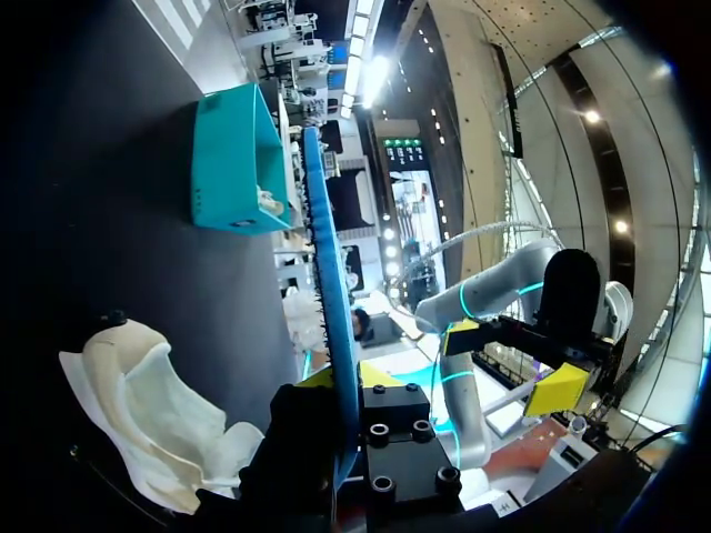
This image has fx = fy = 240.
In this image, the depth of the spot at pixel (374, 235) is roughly 6.72 metres.
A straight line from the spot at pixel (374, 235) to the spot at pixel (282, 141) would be 4.97 metres long.
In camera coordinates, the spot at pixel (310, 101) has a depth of 5.35 metres.
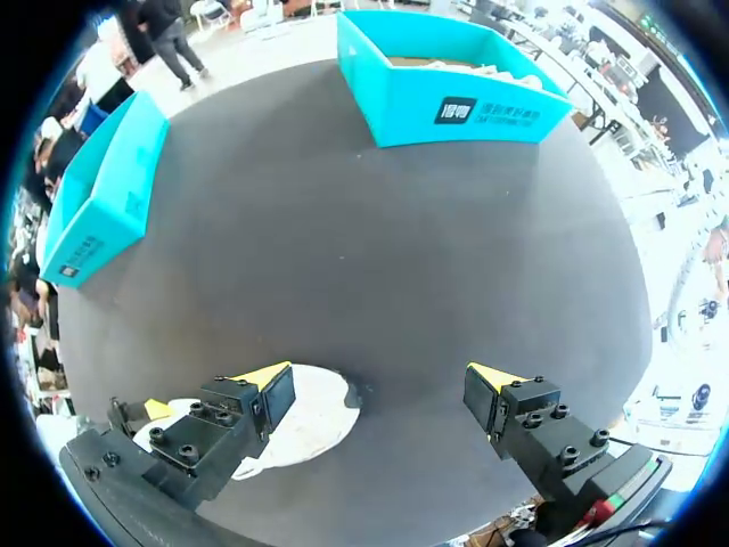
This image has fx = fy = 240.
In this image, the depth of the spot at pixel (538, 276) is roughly 0.30 metres.
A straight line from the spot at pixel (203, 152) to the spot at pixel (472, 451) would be 0.62 metres long.
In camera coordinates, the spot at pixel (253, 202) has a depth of 0.28 metres.
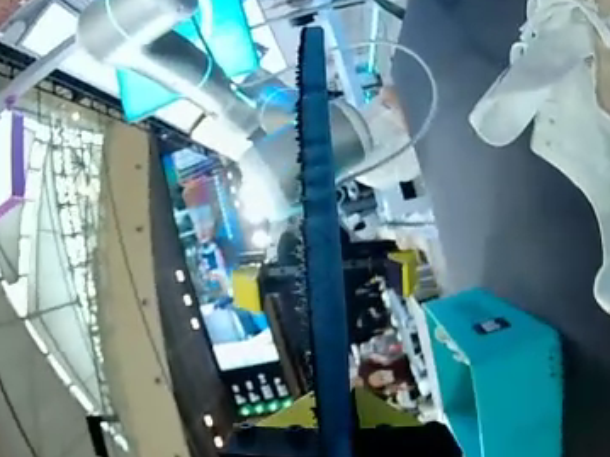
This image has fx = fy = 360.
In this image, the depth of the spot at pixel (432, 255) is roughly 2.59 metres.
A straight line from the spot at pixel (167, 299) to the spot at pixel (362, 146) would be 6.43 metres long.
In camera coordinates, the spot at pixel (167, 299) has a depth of 6.17 metres.
